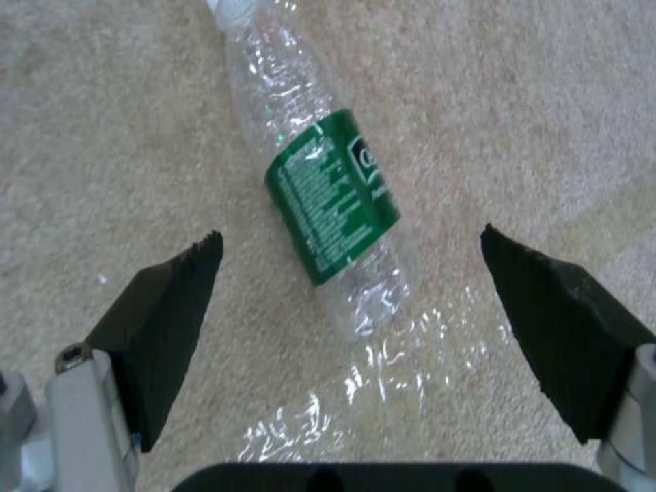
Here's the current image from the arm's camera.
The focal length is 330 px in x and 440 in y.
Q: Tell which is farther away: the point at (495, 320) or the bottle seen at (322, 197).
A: the point at (495, 320)
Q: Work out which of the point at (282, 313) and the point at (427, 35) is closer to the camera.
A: the point at (282, 313)
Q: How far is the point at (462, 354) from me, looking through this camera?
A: 0.238 m
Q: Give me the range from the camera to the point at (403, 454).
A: 0.213 m
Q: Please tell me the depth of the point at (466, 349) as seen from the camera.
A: 0.240 m
